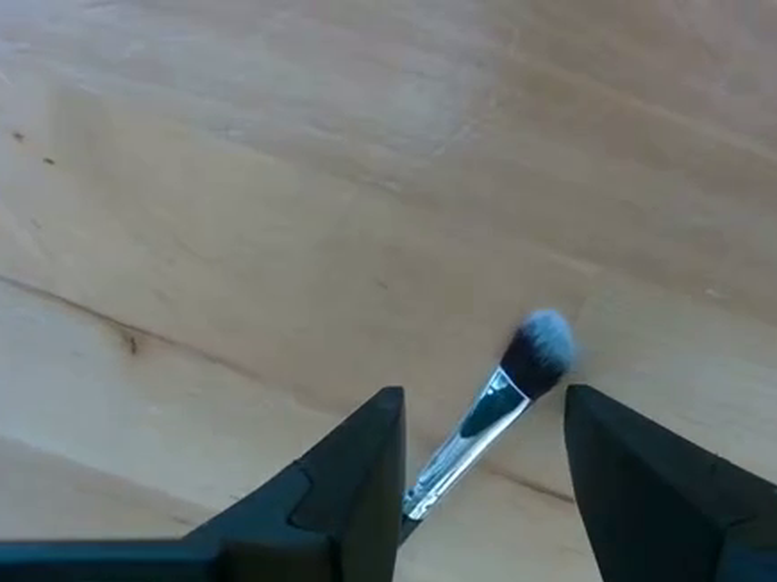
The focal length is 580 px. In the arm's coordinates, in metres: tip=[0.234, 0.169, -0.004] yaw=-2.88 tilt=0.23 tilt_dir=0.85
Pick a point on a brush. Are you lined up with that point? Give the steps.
Brush: at (538, 357)
Spot straight below the gripper: (500, 395)
Gap right in the image ~ 0.006 m
Gap up in the image ~ 0.009 m
Image right, in the arm's axes = (cos(yaw), sin(yaw)) = (cos(-2.88), sin(-2.88)) = (-0.966, -0.259)
Image up, in the arm's axes = (-sin(yaw), cos(yaw)) = (0.259, -0.966)
Move = gap right * image right + gap up * image up = 0.006 * (-0.966, -0.259) + 0.009 * (0.259, -0.966) = (-0.003, -0.010) m
New position = tip + move = (0.234, 0.169) + (-0.003, -0.010) = (0.231, 0.159) m
Distance to move = sqrt((-0.003)**2 + (-0.010)**2) = 0.010 m
Lined up (within 0.02 m)? 0.010 < 0.02, so yes
